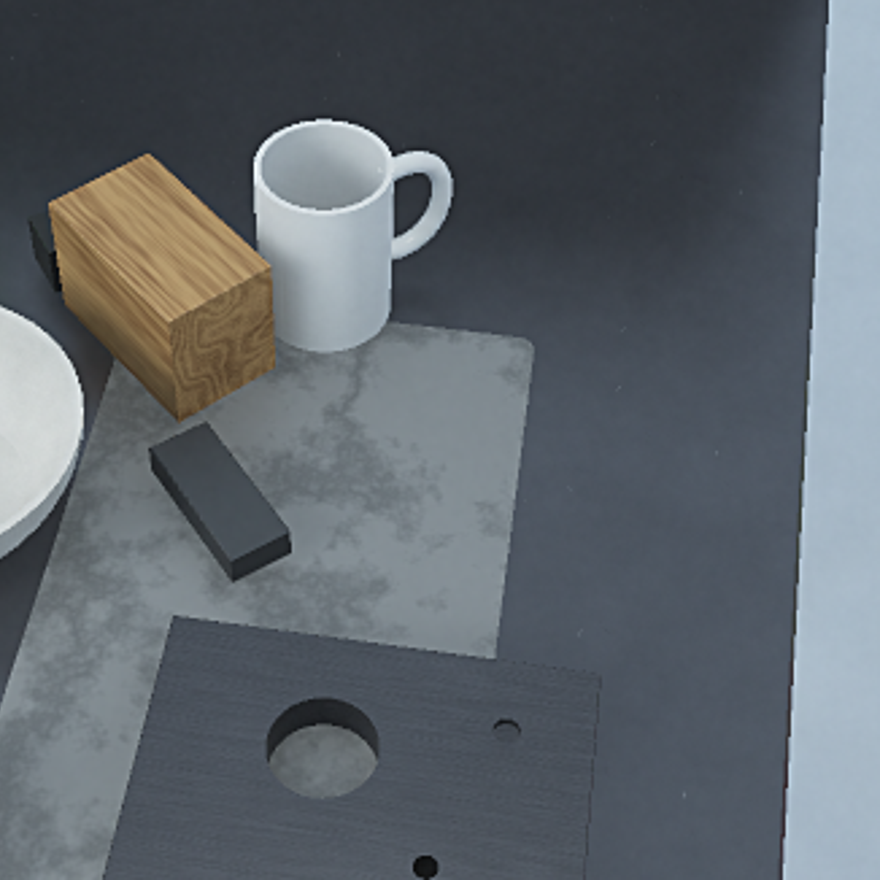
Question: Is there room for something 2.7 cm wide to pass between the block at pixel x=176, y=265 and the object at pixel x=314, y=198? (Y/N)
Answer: N.

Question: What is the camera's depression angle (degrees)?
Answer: 50°.

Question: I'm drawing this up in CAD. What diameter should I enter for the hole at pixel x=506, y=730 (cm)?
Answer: 1.1 cm.

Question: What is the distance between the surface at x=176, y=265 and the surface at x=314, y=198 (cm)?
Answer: 9.8 cm.

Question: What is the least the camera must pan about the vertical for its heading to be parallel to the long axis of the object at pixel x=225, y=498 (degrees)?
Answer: 37°.

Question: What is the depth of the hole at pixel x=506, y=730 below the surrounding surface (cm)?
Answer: 0.4 cm.

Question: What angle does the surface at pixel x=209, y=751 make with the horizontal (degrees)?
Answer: 0°.

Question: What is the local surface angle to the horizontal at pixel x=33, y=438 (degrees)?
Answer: 49°.

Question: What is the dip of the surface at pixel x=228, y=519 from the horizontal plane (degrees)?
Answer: 0°.

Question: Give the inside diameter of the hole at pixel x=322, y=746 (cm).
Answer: 4.6 cm.

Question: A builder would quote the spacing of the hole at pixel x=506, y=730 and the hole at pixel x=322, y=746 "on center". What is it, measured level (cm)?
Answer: 7.4 cm.

